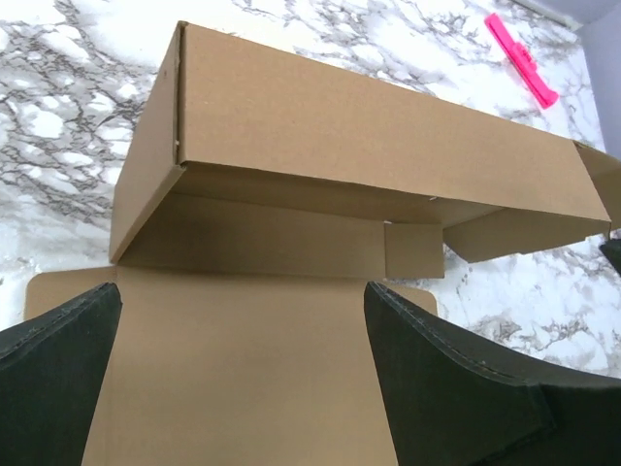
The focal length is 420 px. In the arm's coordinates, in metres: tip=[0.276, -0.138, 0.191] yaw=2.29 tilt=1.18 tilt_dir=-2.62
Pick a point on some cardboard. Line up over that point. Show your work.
Cardboard: at (307, 175)
Spot straight below the gripper: (142, 322)
Error right in the picture ~ 0.023 m
Error up in the picture ~ 0.045 m
Picture right, in the arm's axes = (cos(yaw), sin(yaw)) = (cos(2.29), sin(2.29)) = (-0.659, 0.752)
Picture up, in the arm's axes = (-sin(yaw), cos(yaw)) = (-0.752, -0.659)
Move = error right * picture right + error up * picture up = 0.023 * (-0.659, 0.752) + 0.045 * (-0.752, -0.659) = (-0.049, -0.012) m
New position = tip + move = (0.276, -0.138) + (-0.049, -0.012) = (0.227, -0.150) m
Length of the move = sqrt((-0.049)**2 + (-0.012)**2) = 0.050 m
Lined up already (within 0.02 m)? 0.050 >= 0.02, so no
